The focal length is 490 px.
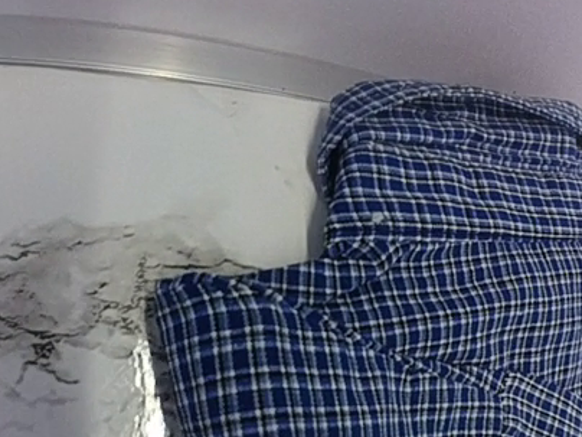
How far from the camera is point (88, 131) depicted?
134mm

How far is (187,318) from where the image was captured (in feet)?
0.349

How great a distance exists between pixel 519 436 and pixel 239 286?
10.9cm

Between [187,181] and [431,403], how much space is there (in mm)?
95

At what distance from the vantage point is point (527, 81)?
0.207 m

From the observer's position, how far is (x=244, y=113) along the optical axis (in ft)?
0.519

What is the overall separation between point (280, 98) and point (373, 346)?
0.090 metres

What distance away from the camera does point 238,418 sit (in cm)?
9.7

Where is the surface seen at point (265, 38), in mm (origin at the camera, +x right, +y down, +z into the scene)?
(-9, -68, 175)

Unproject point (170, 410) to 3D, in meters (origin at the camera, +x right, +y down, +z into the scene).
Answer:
(-0.031, 0.048, 0.115)

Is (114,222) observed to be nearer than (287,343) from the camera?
No

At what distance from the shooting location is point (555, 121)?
0.561 ft

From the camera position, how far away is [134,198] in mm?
132

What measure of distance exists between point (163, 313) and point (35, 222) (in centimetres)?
4.5

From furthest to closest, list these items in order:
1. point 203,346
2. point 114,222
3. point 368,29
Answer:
1. point 368,29
2. point 114,222
3. point 203,346

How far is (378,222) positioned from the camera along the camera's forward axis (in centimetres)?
14.2

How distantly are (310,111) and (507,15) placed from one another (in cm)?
8.9

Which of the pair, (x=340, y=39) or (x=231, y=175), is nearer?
(x=231, y=175)

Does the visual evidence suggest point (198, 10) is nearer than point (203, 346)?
No

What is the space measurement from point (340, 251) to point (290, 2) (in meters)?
0.090

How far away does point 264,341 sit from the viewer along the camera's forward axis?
4.12 inches

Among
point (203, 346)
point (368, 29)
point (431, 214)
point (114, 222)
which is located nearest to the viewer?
point (203, 346)

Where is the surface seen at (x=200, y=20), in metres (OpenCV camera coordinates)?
(-0.032, -0.072, 0.165)
